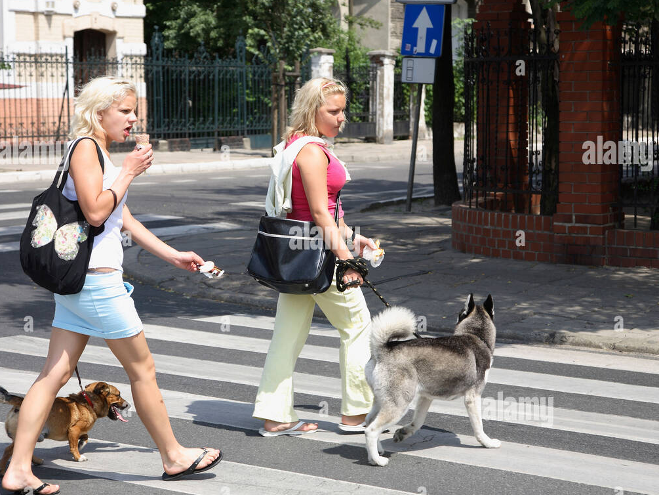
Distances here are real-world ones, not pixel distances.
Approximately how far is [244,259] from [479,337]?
6489mm

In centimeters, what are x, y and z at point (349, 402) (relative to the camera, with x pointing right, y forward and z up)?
(12, 594, -89)

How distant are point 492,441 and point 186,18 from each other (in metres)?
31.5

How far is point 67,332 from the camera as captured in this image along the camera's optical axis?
15.8 ft

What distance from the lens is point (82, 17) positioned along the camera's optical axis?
30.7 metres

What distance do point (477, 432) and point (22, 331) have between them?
15.1 ft

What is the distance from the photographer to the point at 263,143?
32.6 meters

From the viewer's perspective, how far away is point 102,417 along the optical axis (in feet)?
18.0

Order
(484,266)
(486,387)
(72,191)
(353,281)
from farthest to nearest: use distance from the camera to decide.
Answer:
(484,266)
(486,387)
(353,281)
(72,191)

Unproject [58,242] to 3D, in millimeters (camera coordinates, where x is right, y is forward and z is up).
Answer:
(-1196, 4597, 22)

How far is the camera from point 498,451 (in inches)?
221

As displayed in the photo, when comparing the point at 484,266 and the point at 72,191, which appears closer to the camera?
the point at 72,191

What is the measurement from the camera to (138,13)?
32.4 meters

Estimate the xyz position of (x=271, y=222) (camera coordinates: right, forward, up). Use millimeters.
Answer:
(-312, 5639, 133)

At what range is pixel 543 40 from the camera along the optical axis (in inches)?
505

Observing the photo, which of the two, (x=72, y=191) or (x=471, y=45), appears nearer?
(x=72, y=191)

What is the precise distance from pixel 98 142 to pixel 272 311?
5194mm

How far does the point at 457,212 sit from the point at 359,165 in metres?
15.5

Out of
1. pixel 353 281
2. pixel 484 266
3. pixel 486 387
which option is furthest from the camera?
pixel 484 266

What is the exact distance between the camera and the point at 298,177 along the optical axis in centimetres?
564

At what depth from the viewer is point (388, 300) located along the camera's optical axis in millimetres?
9861

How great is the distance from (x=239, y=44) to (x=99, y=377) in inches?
970
